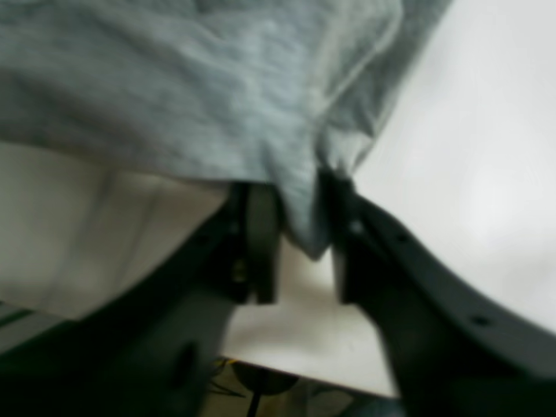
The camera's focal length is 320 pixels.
The photo places point (x=447, y=48) at a depth of 12.9 cm.
Point (x=2, y=175) and point (x=447, y=48) sit about 19.9 cm from each other.
The estimated distance from point (x=511, y=47) to point (x=162, y=189) is 16.0 cm.
Point (x=162, y=189) appears at a camera distance of 13.9 cm.
